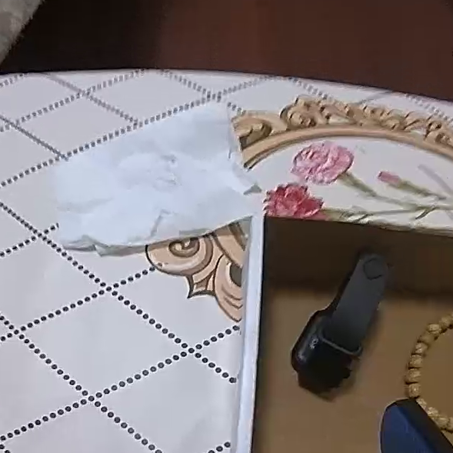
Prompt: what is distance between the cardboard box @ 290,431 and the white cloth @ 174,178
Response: Roughly 17.5 cm in a straight line.

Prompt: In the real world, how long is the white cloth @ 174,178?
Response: About 13.1 cm.

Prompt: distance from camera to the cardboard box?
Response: It's 24.0 cm away.

